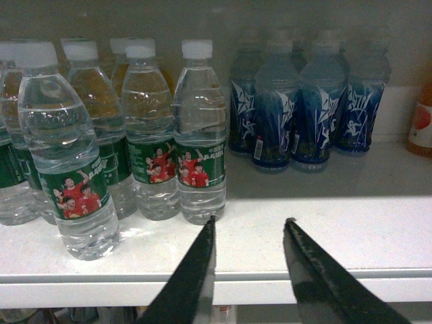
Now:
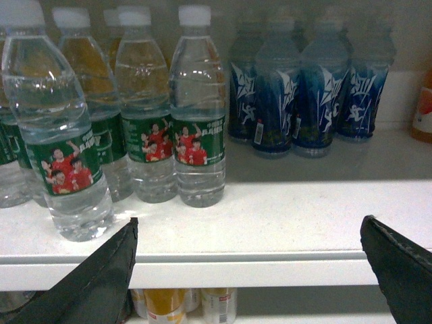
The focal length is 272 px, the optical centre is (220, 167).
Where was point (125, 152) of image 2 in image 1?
[130, 172]
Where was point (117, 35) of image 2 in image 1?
[122, 61]
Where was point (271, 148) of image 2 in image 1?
[270, 164]
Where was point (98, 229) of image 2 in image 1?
[105, 248]
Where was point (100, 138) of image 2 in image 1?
[106, 161]
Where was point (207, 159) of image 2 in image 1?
[209, 181]
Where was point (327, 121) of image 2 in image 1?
[325, 138]
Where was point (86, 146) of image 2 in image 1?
[94, 173]
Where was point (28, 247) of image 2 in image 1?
[39, 265]
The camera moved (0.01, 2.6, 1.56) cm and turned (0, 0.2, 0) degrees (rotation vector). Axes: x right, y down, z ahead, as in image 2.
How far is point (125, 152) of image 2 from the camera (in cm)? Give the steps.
In image 1: (130, 172)
Lens distortion: small
Without the rotation = (130, 172) rotated by (0, -0.2, 0) degrees = (129, 172)
Shift in y = 172 - 152 = 20 px
Pixels from centre = 172 - 167 = 5 px
Depth = (focal length * move down - pixels from centre * move ahead) / shift = (272 * 2.6 - 5 * 1.56) / 20 = (707.2 - 7.8) / 20 = 699.4 / 20 = 35.0 cm
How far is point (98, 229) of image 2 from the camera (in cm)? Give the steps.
In image 1: (105, 248)
Lens distortion: small
Without the rotation = (105, 248) rotated by (0, -0.2, 0) degrees = (104, 248)
Shift in y = 248 - 229 = 19 px
Pixels from centre = 248 - 167 = 81 px
Depth = (focal length * move down - pixels from centre * move ahead) / shift = (272 * 2.6 - 81 * 1.56) / 19 = (707.2 - 126.36) / 19 = 580.84 / 19 = 30.6 cm
